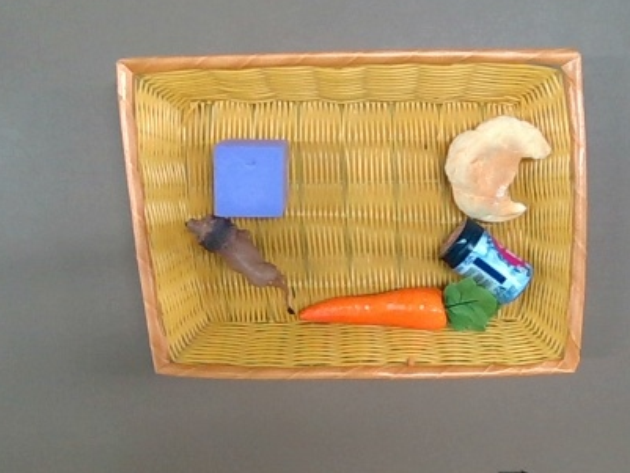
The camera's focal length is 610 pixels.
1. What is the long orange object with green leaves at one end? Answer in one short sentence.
It is a carrot, possibly a toy one.
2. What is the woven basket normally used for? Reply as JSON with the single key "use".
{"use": "holding or carrying items"}
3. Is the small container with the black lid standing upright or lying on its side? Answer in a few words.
Lying on its side.
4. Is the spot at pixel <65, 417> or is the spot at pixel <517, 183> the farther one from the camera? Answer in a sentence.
For the spot at pixel <65, 417> versus the spot at pixel <517, 183>, the deeper object is the spot at pixel <65, 417>.
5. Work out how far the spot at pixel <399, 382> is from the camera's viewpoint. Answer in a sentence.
The photo places the spot at pixel <399, 382> at a depth of 61 cm.
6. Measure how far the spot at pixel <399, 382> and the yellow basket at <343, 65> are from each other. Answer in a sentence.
Taking depth into account, the spot at pixel <399, 382> and the yellow basket at <343, 65> are 31 cm apart.
